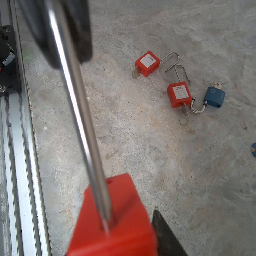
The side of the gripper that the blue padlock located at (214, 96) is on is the right.
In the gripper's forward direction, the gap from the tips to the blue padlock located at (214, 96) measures 25 cm.
